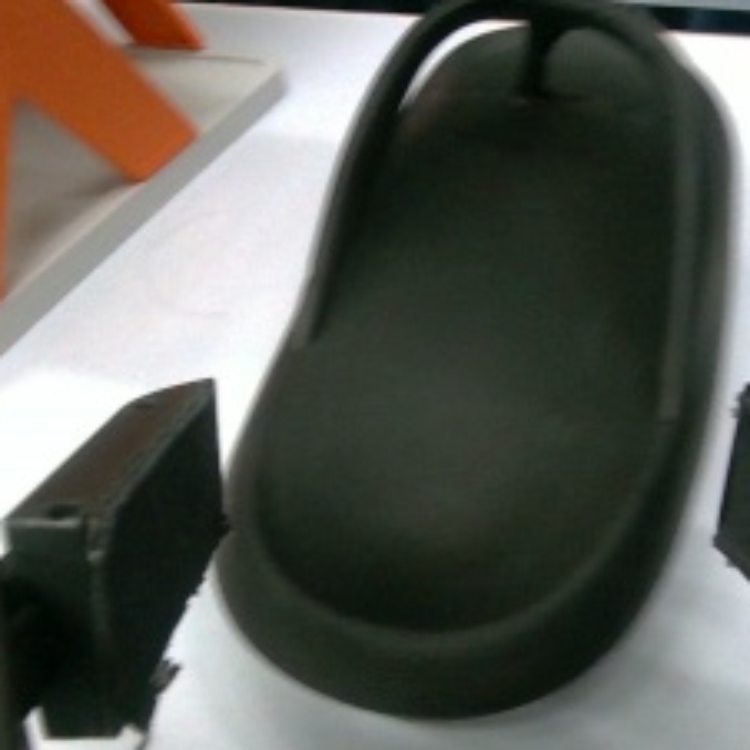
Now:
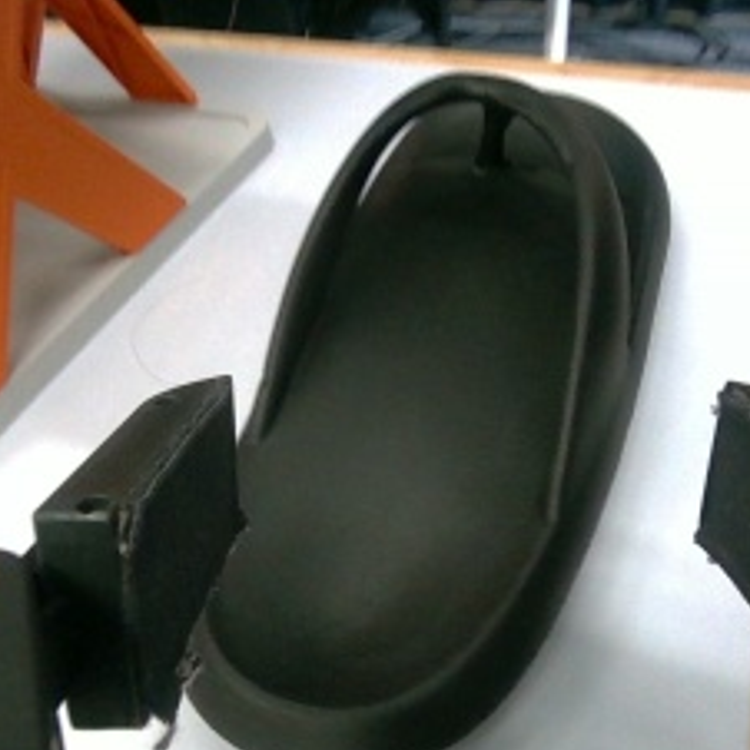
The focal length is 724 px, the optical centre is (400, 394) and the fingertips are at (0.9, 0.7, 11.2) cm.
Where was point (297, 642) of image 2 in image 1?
[361, 558]
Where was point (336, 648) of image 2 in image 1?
[413, 565]
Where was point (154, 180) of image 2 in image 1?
[164, 104]
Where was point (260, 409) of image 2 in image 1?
[306, 313]
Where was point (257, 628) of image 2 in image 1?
[313, 543]
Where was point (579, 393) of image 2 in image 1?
[689, 284]
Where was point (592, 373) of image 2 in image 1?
[697, 270]
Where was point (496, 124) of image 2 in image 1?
[538, 53]
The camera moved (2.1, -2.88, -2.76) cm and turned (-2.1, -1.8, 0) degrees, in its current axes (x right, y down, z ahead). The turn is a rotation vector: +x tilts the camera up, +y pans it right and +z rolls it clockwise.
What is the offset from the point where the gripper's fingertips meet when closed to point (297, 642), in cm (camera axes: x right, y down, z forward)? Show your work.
Same point in image 1: (361, 558)
Lens distortion: small
Without the rotation = (361, 558) rotated by (2.1, 1.8, 0) degrees = (384, 530)
Shift in y = 530 - 642 = -112 px
Pixels from centre = 530 - 394 = 136 px
Depth = (focal length * move down - pixels from centre * move ahead) / shift = (724 * (-2.88) - 136 * (-2.76)) / (-112) = (-2085.12 - (-375.36)) / (-112) = -1709.76 / (-112) = 15.3 cm
Right of the camera = (x - centre x) * depth / focal length = (297 - 400) * 15.3 / 724 = -2.2 cm
Down from the camera = (y - centre y) * depth / focal length = (642 - 394) * 15.3 / 724 = 5.2 cm
Offset = (right, down, depth) - fingertips = (-2.2, 5.2, 15.3) - (0.9, 0.7, 11.2) = (-3.1, 4.5, 4.1) cm
Between the fingers? no
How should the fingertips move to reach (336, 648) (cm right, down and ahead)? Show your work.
Same point in image 1: (413, 565)
Lens distortion: small
Without the rotation = (413, 565) rotated by (2.1, 1.8, 0) degrees = (436, 537)
Shift in y = 537 - 648 = -111 px
Pixels from centre = 537 - 394 = 143 px
Depth = (focal length * move down - pixels from centre * move ahead) / shift = (724 * (-2.88) - 143 * (-2.76)) / (-111) = (-2085.12 - (-394.68)) / (-111) = -1690.44 / (-111) = 15.2 cm
Right of the camera = (x - centre x) * depth / focal length = (336 - 400) * 15.2 / 724 = -1.3 cm
Down from the camera = (y - centre y) * depth / focal length = (648 - 394) * 15.2 / 724 = 5.3 cm
Offset = (right, down, depth) - fingertips = (-1.3, 5.3, 15.2) - (0.9, 0.7, 11.2) = (-2.2, 4.6, 4.0) cm
Between the fingers? no
